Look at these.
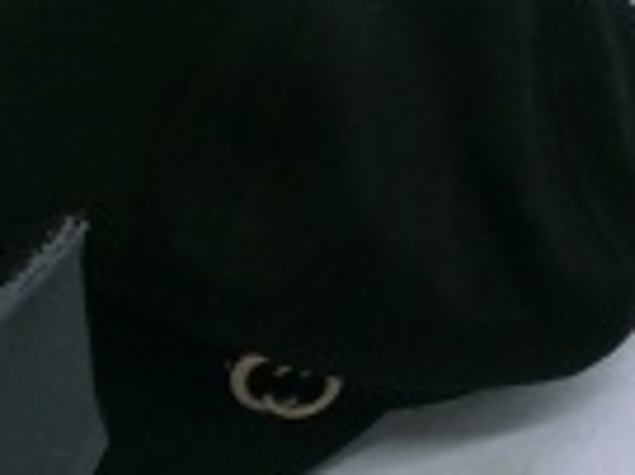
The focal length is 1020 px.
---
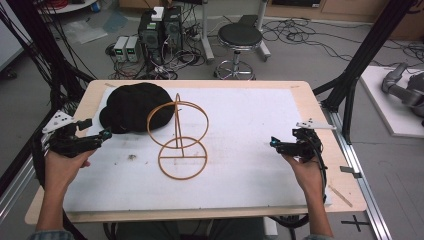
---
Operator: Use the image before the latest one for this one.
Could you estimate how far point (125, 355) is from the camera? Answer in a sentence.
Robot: It's 255 millimeters away.
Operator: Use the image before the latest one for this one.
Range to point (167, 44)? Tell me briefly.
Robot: Looks like 211 millimeters.
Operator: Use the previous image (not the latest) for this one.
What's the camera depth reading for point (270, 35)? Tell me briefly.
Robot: 204 millimeters.
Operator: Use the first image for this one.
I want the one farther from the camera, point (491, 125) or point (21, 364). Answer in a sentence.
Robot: Point (491, 125) is the farther one.
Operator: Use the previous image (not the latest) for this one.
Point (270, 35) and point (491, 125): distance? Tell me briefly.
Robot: About 49 millimeters apart.
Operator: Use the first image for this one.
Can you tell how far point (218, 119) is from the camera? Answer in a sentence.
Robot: The depth is 207 millimeters.
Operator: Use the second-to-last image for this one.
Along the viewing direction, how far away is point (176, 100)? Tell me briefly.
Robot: Close to 209 millimeters.
